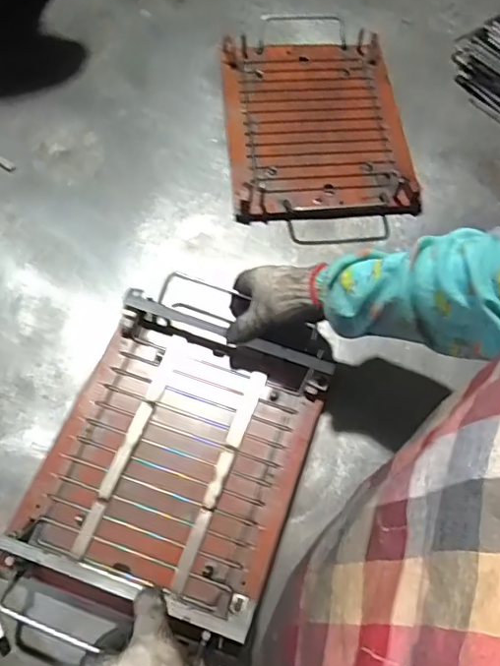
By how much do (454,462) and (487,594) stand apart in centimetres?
6.2

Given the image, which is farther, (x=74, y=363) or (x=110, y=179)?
(x=110, y=179)

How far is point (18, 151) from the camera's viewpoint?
0.767 m

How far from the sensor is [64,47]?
2.822 ft

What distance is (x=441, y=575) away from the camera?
23.4cm

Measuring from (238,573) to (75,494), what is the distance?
0.578 feet

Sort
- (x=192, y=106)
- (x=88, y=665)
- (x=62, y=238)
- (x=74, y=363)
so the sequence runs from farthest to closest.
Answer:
(x=192, y=106) > (x=62, y=238) > (x=74, y=363) > (x=88, y=665)

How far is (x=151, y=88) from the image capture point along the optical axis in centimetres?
82.3

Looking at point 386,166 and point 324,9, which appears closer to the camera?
point 386,166

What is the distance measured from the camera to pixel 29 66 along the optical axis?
0.851 meters

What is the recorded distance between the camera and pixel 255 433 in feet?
1.940

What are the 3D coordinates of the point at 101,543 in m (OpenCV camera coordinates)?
(-0.138, 0.198, 0.546)

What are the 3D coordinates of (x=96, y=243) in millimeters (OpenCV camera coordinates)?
(-184, -110, 701)

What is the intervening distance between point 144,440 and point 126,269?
0.212 meters

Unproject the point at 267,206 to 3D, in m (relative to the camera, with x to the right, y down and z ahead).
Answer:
(0.024, -0.162, 0.717)

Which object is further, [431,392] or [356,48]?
[356,48]

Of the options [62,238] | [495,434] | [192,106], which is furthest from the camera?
[192,106]

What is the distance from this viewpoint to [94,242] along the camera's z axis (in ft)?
2.303

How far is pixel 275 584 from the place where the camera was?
0.550 metres

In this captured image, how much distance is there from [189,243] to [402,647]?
53.7 cm

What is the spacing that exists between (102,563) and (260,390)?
0.225 metres

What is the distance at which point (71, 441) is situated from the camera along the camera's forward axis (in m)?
0.590

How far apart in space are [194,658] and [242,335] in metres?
0.307
